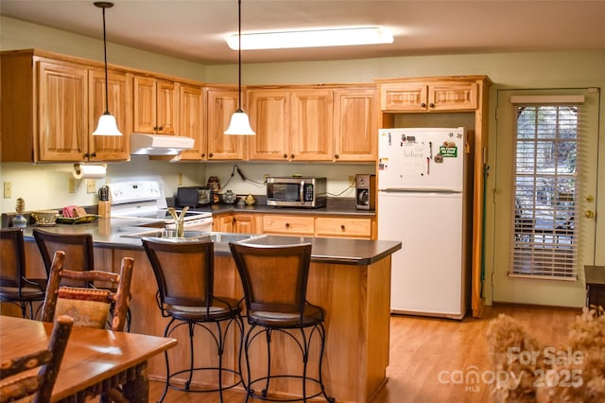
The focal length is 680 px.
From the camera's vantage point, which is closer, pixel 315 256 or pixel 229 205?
pixel 315 256

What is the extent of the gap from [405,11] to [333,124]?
194cm

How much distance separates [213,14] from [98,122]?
110 cm

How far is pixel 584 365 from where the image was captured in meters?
1.14

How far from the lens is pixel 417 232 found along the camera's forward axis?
5.73m

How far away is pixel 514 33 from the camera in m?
5.14

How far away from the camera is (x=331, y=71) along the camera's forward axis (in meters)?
6.57

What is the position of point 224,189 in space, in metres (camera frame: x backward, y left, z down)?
(-7.12, 0.82, -0.12)

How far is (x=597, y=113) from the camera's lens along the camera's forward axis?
5934mm

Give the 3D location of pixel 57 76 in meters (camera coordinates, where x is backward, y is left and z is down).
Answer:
(-4.70, 1.70, -0.87)

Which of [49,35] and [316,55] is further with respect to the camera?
[316,55]

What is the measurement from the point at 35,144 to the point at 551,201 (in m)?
4.34

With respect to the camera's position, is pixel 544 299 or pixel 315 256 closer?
pixel 315 256

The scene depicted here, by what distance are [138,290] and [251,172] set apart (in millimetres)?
3065

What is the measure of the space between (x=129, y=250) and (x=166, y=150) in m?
1.83

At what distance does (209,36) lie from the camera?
534 centimetres

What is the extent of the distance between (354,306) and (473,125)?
307 centimetres

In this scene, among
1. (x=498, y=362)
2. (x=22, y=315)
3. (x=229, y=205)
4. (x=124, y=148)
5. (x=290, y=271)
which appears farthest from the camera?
(x=229, y=205)

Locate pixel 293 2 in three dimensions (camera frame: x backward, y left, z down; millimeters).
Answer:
(-4191, 56, -1232)

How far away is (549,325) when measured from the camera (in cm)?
556

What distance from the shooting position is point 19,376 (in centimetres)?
209

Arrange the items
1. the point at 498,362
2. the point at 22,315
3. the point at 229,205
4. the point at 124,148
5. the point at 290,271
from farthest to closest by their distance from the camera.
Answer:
the point at 229,205, the point at 124,148, the point at 22,315, the point at 290,271, the point at 498,362

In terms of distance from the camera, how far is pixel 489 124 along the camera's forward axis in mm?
6188
